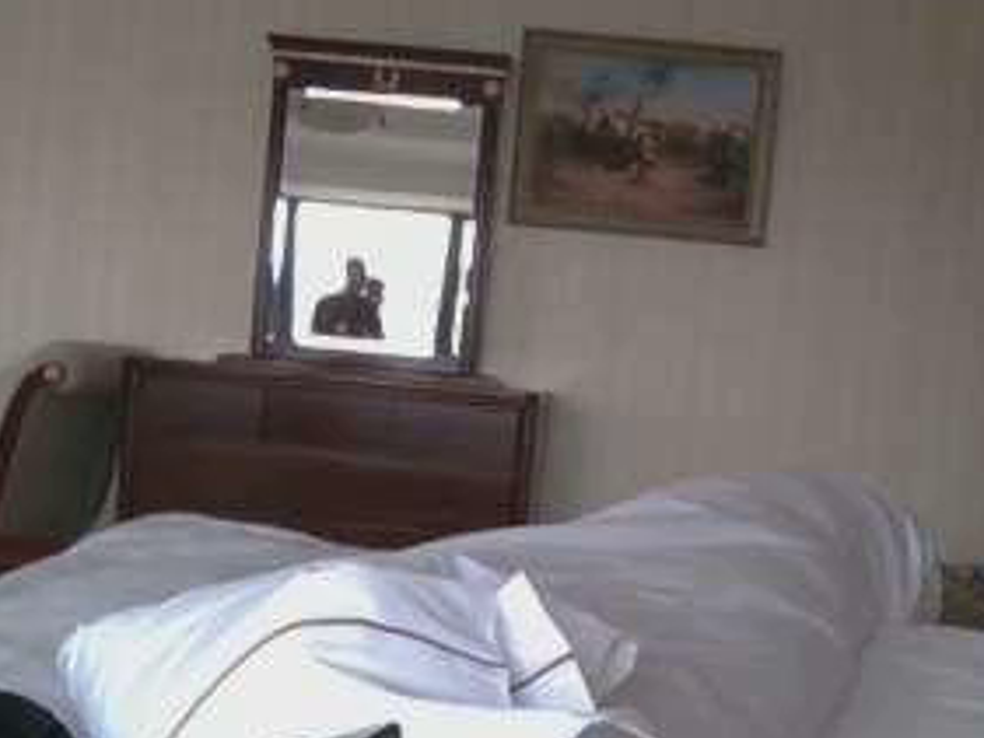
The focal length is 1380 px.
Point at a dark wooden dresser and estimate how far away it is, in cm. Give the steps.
Pixel: (383, 459)
Opposite edges: (125, 436), (529, 471)
Apparent size = sqrt((529 - 125)^2 + (471 - 436)^2) = 406 px
Actual size ≈ 113.4 cm
Distance = focal length * actual size / apparent size = 1380 * 113.4 / 406 = 385.4 cm
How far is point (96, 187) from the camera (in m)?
4.291
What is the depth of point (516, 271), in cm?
431.0
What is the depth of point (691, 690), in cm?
115.2
